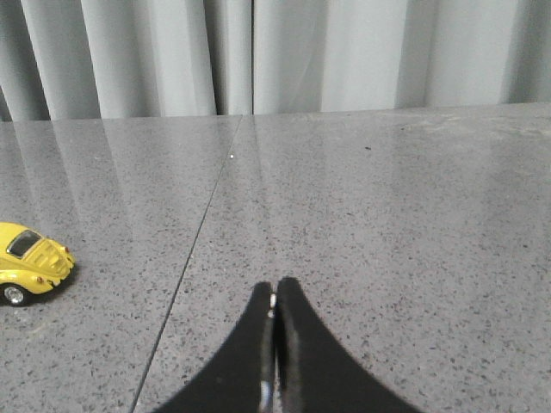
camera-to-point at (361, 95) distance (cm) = 68
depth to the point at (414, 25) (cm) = 62
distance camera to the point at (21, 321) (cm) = 25
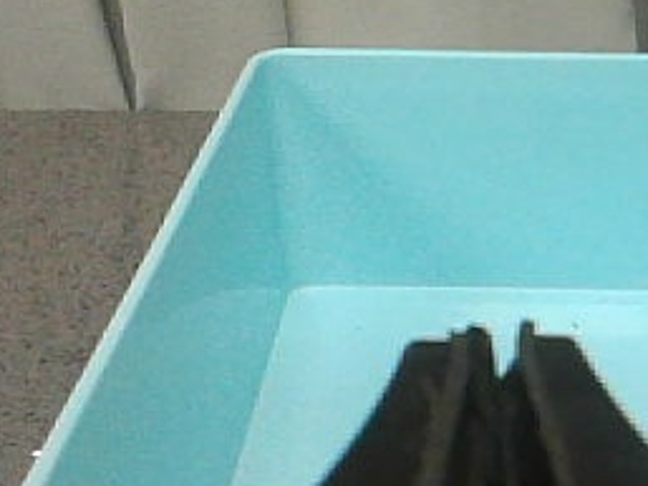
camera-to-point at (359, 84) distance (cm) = 46
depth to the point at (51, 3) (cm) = 65
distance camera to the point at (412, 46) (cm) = 64
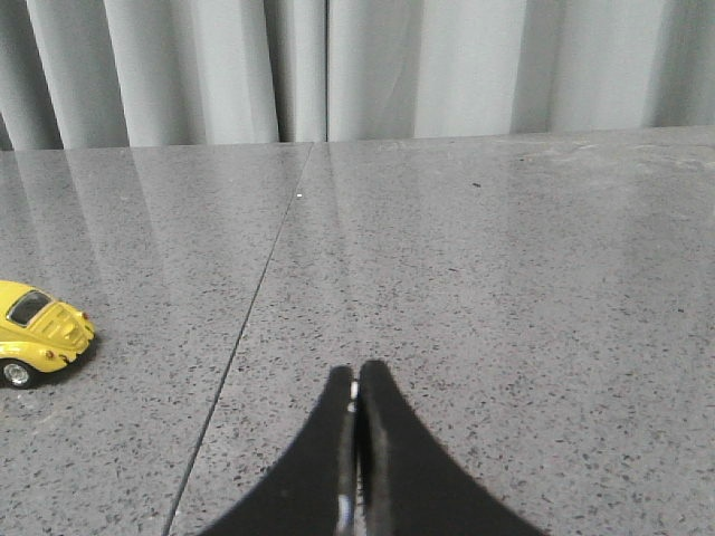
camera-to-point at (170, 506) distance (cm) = 20
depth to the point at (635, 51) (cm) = 63
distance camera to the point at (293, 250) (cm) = 39
